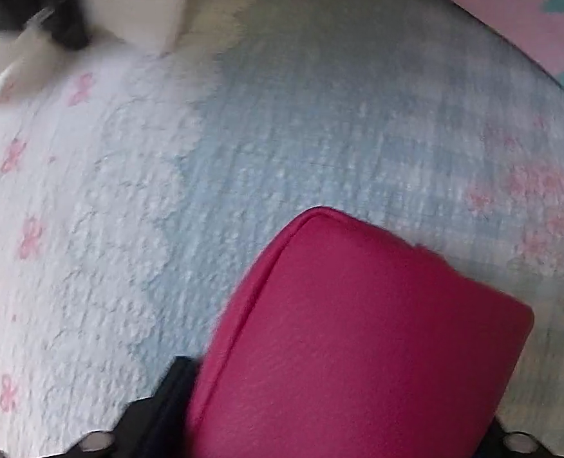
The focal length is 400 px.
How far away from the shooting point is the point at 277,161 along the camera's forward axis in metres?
0.115

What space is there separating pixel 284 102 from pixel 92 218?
71mm

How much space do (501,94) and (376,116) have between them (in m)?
0.045

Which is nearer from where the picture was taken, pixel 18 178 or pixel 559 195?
pixel 559 195

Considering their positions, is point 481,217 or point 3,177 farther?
point 3,177

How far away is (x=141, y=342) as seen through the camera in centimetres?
10.9

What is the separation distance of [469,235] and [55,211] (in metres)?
0.132

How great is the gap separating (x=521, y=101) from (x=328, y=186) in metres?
0.074

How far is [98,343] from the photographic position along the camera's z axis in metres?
0.110

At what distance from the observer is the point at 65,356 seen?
0.361 ft

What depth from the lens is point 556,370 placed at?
9.1cm

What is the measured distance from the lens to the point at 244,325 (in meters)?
0.095

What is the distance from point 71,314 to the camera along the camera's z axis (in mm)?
113

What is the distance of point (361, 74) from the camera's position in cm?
11.9

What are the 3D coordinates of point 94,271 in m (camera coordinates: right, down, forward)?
(-0.059, 0.012, 0.114)

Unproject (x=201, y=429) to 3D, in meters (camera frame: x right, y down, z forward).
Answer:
(-0.020, 0.049, 0.087)

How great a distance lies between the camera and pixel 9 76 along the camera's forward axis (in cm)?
13.4

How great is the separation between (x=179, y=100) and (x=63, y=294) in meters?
0.074

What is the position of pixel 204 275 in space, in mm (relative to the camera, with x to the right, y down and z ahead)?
(-22, 13, 111)

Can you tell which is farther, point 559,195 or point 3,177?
point 3,177
